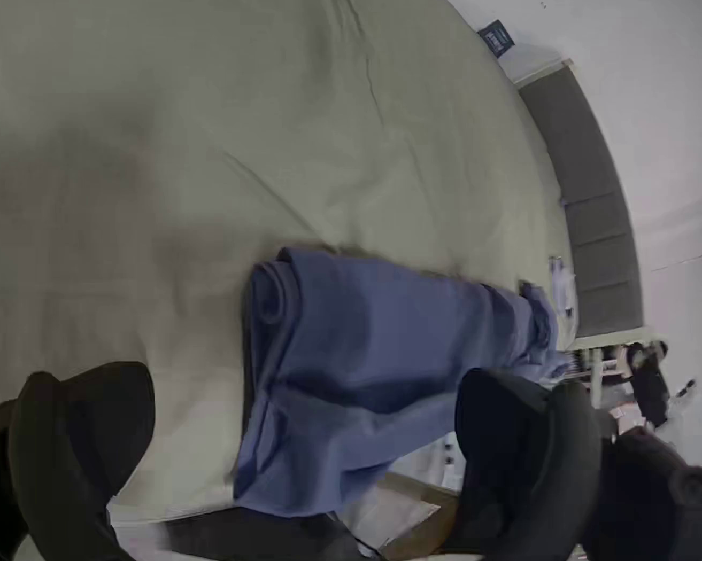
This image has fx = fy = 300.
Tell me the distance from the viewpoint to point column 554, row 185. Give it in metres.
Estimated at 0.926 metres.
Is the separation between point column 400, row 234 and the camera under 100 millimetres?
no
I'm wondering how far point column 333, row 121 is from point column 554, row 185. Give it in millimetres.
Roughly 1091 millimetres.
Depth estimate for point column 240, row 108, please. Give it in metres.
Point column 240, row 108 sits about 0.132 metres away.
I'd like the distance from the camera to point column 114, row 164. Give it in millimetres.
Its depth is about 90 millimetres.
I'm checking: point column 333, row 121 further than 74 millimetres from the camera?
yes
